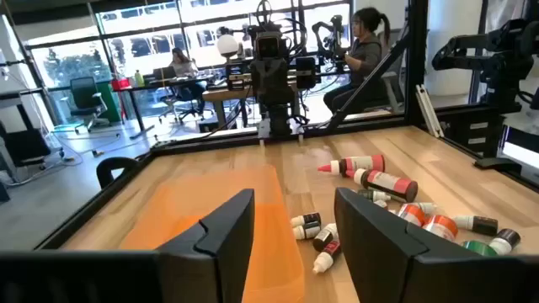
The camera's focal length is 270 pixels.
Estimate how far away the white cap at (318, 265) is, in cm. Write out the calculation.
True span ≈ 2.6 cm
Opposite edges: (313, 272), (329, 255)
Span in pixels = √((329 - 313)² + (272 - 255)²) = 23 px
Depth = focal length × true span / span in pixels = 270 × 2.6 / 23 = 30.5 cm
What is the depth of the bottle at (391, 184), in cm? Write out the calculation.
True span ≈ 12.0 cm
Opposite edges: (348, 170), (416, 193)
Span in pixels = √((416 - 348)² + (193 - 170)²) = 72 px
Depth = focal length × true span / span in pixels = 270 × 12.0 / 72 = 45.0 cm
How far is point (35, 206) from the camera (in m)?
2.48
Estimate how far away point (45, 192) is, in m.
2.74
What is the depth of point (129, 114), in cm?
433.5
